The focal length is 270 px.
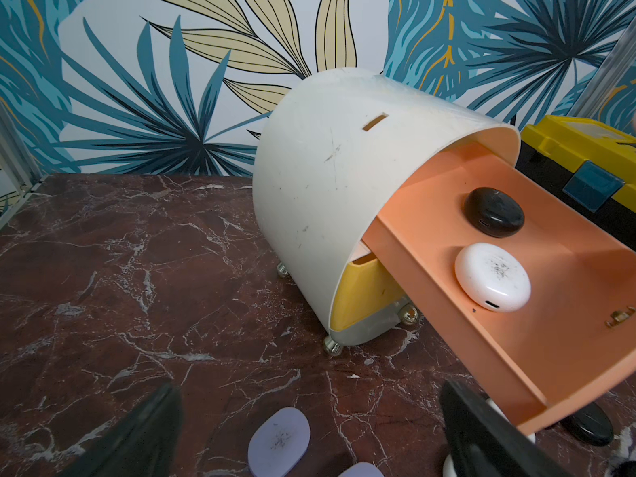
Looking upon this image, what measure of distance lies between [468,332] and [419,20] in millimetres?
555

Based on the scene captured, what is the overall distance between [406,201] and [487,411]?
0.623ft

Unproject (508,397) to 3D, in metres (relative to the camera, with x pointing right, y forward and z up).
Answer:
(0.098, 0.142, -0.077)

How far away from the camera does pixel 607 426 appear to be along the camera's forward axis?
30.4cm

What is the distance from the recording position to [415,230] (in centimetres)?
22.6

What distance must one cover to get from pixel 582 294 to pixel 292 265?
241 mm

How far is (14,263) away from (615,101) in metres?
1.158

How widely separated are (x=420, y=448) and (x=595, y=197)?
48.2cm

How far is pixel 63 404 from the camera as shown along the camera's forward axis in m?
0.255

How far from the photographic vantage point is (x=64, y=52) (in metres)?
0.410

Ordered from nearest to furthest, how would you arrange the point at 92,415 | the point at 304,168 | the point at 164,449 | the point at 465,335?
the point at 164,449, the point at 465,335, the point at 304,168, the point at 92,415

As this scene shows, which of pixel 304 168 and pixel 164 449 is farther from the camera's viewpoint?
pixel 304 168

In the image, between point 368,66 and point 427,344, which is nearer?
point 427,344

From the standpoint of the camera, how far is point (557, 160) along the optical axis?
0.518 meters

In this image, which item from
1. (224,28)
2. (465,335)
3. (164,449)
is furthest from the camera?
(224,28)

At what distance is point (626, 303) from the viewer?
0.660ft

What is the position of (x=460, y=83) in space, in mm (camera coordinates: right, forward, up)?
(305, 593, 312)

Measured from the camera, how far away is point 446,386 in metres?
0.096

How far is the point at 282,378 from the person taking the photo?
303 mm

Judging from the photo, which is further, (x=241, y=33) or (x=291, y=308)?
(x=241, y=33)

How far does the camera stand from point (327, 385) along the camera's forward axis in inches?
12.02

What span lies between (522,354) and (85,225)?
55.2 centimetres

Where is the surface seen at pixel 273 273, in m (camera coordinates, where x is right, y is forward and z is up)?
(-0.067, 0.404, -0.048)
